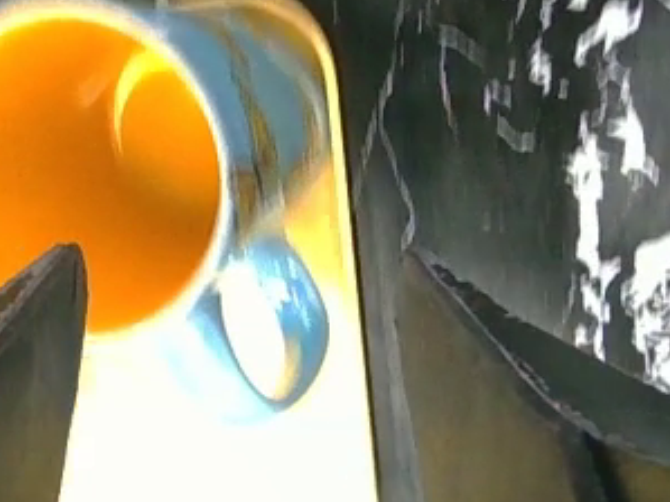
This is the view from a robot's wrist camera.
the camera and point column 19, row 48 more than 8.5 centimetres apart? Yes
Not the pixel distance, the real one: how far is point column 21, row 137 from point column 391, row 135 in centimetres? Roughly 12.6 centimetres
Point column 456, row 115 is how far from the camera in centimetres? Roughly 30.1 centimetres
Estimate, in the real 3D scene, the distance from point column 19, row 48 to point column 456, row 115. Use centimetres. Roughly 15.0 centimetres
